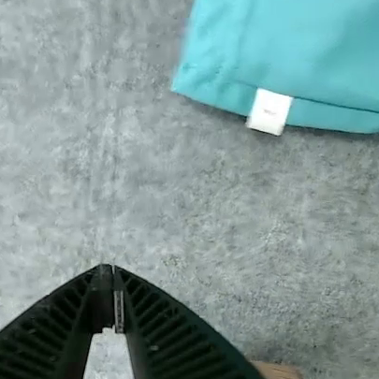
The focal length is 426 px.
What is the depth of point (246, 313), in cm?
22.2
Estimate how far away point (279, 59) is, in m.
0.178
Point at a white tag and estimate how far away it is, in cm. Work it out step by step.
Pixel: (268, 112)
Edges: (263, 131), (275, 93)
Apparent span = sqrt((275 - 263)^2 + (131 - 93)^2) = 40 px
True span: about 1.6 cm
Depth = focal length * true span / apparent span = 426 * 1.6 / 40 = 17.0 cm
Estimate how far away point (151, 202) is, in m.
0.204
